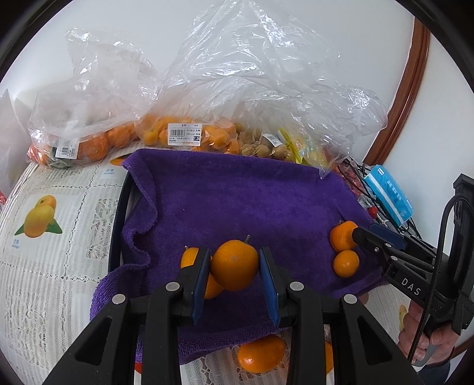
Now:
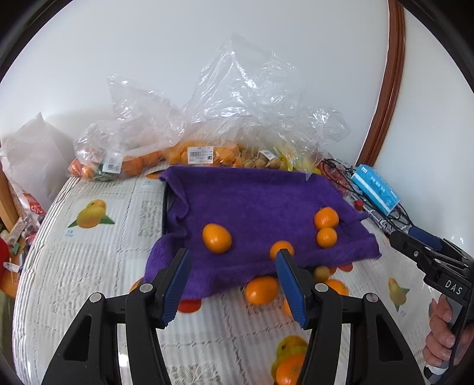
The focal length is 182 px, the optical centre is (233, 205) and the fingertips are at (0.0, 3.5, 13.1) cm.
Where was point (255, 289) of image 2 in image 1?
[252, 354]
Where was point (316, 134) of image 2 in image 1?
[351, 121]
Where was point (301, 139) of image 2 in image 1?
[322, 125]
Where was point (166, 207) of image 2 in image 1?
[123, 213]
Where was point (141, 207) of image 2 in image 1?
[96, 208]
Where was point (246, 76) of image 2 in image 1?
[264, 18]
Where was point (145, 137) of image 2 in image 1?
[106, 109]
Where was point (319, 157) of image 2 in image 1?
[344, 152]
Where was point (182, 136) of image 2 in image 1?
[155, 106]
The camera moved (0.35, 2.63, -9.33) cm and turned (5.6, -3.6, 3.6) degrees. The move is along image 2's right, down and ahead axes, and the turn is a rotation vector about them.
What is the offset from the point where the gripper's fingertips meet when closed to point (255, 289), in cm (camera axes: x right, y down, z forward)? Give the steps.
Same point in image 1: (252, 354)
Lens distortion: too large to triangulate
Estimated depth ≈ 17.3 cm
Right of the camera ≈ 2.3 cm
Down from the camera ≈ 8.7 cm
From the fingertips = (right, down, depth) - fingertips = (2.3, 8.7, 17.3) - (0.0, 3.5, 13.1) = (2.3, 5.2, 4.2) cm
Between the fingers? no
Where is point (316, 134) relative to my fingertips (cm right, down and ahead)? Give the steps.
Same point in image 1: (351, 121)
Lens distortion: too large to triangulate
Estimated depth ≈ 24.3 cm
Right of the camera ≈ 12.6 cm
Down from the camera ≈ -10.9 cm
From the fingertips = (right, down, depth) - fingertips = (12.6, -10.9, 24.3) - (0.0, 3.5, 13.1) = (12.6, -14.4, 11.2) cm
Between the fingers? no
